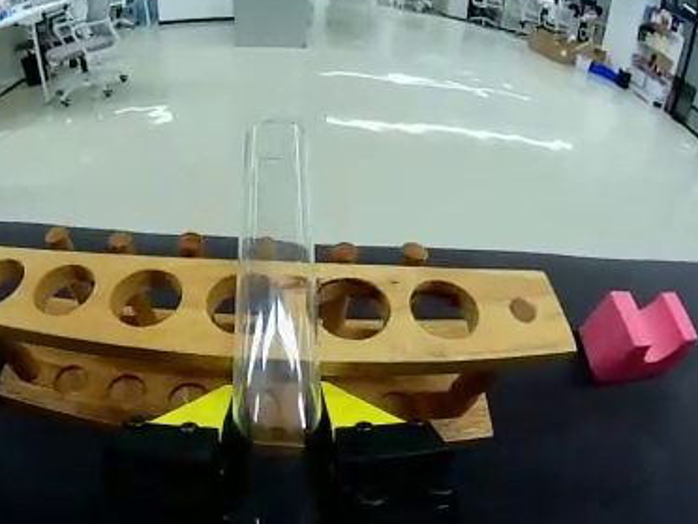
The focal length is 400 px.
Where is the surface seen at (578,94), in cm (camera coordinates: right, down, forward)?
(261.8, -176.7, 357.7)

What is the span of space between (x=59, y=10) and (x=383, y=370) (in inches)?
142.62

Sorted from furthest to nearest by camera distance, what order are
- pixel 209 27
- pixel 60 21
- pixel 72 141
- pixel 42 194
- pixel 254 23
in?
1. pixel 209 27
2. pixel 254 23
3. pixel 60 21
4. pixel 72 141
5. pixel 42 194

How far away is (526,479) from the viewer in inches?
6.10

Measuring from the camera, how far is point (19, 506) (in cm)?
10.2

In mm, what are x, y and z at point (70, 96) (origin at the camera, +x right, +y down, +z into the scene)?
(-2035, -1238, 2228)

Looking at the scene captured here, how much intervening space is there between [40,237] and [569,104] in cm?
418.9

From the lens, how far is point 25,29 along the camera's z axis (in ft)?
7.342

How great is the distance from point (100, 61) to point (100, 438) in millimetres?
3700

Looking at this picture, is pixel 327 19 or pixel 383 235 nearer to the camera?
pixel 383 235

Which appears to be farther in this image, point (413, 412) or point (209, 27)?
point (209, 27)

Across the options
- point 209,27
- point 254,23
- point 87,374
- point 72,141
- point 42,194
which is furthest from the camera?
point 209,27

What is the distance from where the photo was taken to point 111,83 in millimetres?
2339

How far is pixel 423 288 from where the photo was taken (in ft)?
0.406

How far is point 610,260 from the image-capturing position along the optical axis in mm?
287

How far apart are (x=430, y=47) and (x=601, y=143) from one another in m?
1.996

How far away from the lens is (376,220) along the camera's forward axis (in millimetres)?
1609

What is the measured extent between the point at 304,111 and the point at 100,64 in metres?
2.010

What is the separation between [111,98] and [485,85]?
3.002 meters

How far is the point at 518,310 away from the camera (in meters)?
0.121

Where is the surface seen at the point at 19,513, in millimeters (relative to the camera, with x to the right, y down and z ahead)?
(-134, 114, 99)

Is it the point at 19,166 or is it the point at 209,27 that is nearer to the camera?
the point at 19,166

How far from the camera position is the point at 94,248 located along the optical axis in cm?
21.8
